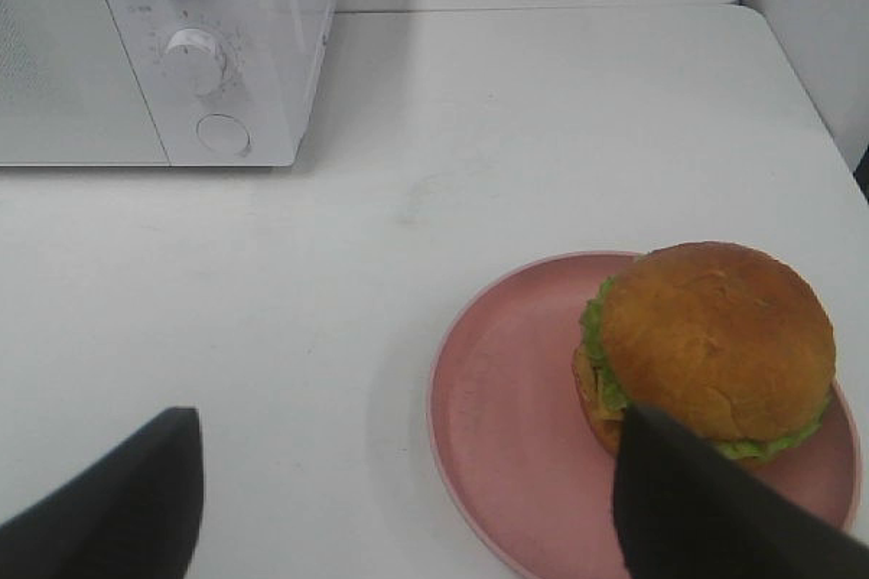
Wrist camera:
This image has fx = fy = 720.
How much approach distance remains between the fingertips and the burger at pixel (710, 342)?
About 17.2 cm.
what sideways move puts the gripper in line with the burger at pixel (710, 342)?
13.2 cm right.
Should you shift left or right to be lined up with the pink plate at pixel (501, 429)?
Right.
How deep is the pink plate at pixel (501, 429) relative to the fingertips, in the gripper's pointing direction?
About 22.9 cm.
